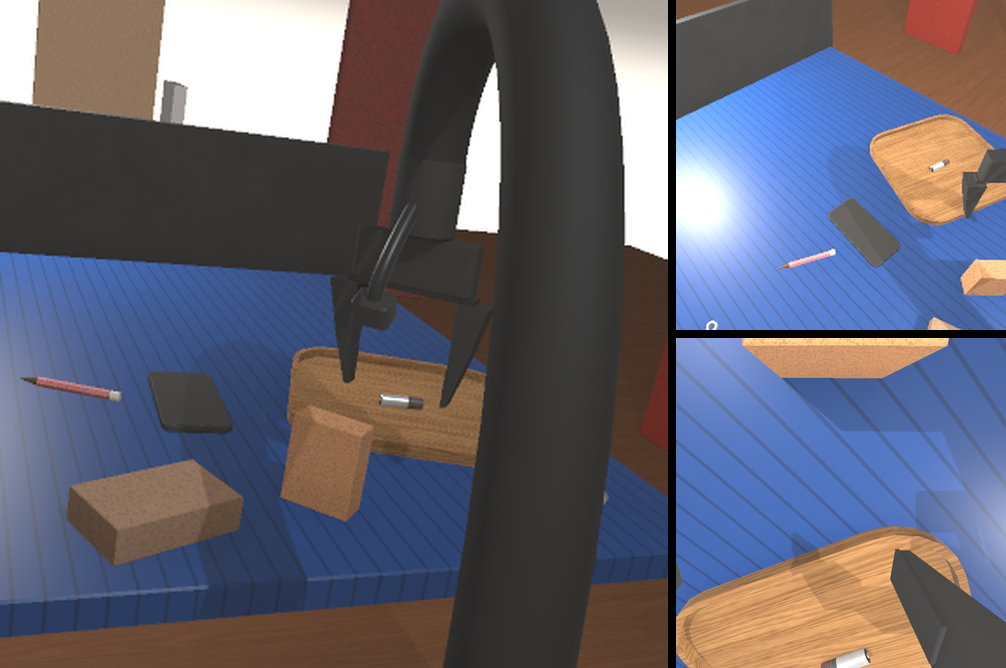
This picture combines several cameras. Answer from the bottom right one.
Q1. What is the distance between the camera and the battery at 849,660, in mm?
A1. About 231 mm.

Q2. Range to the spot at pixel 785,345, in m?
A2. 0.071 m.

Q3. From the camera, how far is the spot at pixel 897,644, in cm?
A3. Somewhere near 24.2 cm.

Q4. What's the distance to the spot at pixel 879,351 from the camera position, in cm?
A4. About 8.1 cm.

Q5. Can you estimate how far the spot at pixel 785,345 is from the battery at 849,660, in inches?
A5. approx 10.3 in

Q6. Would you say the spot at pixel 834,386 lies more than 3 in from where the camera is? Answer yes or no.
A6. yes

